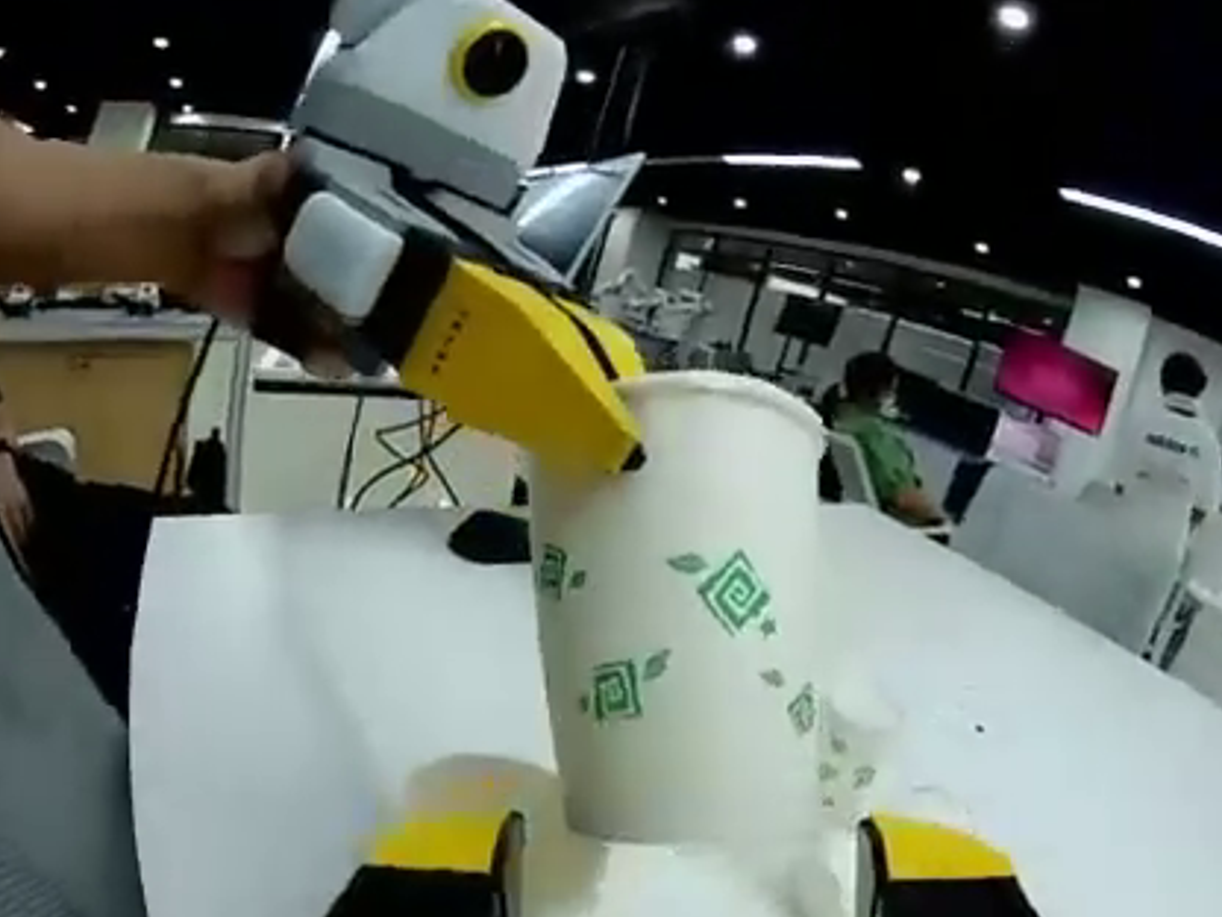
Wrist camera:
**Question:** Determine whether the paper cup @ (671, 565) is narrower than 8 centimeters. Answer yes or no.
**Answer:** yes

